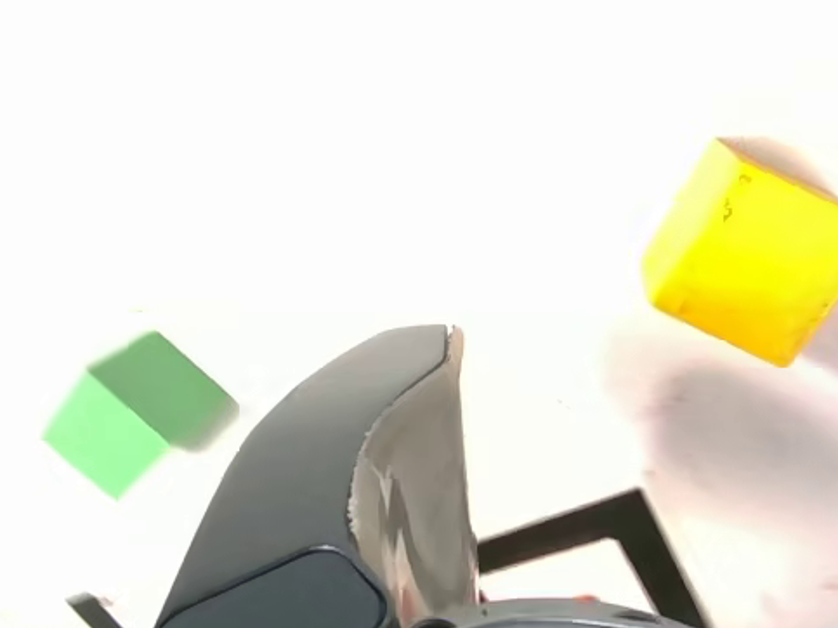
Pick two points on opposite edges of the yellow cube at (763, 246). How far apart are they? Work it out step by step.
True size ≈ 4.0 cm
Opposite edges: (718, 336), (796, 183)
Size in the image = √((796 − 718)² + (336 − 183)²) = 172 px
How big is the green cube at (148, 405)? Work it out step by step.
True size ≈ 5.4 cm
Opposite edges: (81, 473), (192, 362)
Size in the image = √((192 − 81)² + (473 − 362)²) = 157 px
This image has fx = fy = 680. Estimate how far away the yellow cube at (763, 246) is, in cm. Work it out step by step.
Distance = focal length × true size ÷ size in the image = 680 × 4.0 ÷ 172 = 15.8 cm
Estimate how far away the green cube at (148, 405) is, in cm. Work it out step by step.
Distance = focal length × true size ÷ size in the image = 680 × 5.4 ÷ 157 = 23.4 cm
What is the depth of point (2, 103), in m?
0.225
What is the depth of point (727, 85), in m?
0.182
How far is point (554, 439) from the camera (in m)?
0.242
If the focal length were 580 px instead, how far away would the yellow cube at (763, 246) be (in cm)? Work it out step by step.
Distance = focal length × true size ÷ size in the image = 580 × 4.0 ÷ 172 = 13.5 cm
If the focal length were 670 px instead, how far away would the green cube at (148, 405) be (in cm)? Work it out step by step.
Distance = focal length × true size ÷ size in the image = 670 × 5.4 ÷ 157 = 23.0 cm
